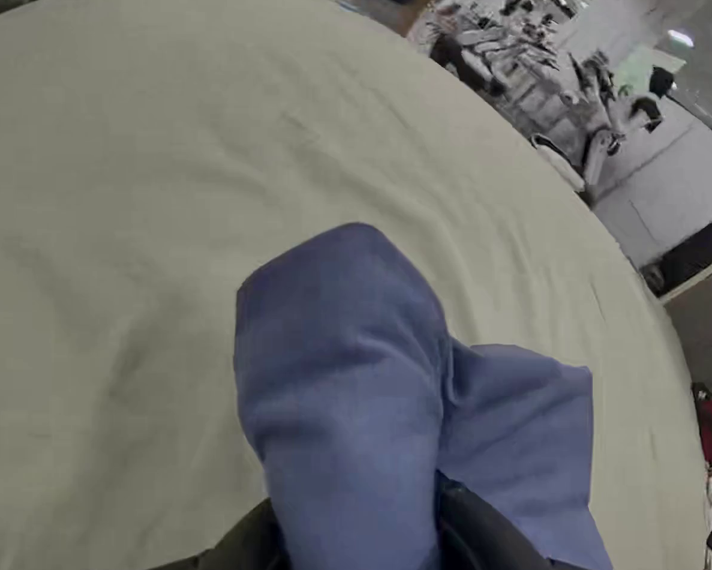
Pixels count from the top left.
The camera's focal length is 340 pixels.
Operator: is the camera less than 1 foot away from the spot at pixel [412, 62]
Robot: no
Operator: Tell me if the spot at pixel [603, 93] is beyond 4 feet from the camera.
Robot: yes
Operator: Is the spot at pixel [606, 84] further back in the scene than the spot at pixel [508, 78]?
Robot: no
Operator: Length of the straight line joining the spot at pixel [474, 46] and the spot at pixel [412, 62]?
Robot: 10.7 feet
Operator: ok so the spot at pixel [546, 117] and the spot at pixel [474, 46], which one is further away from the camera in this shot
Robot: the spot at pixel [546, 117]
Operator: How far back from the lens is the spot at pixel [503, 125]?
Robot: 2.6 feet
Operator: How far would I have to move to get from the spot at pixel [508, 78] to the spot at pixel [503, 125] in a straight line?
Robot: 13.7 feet
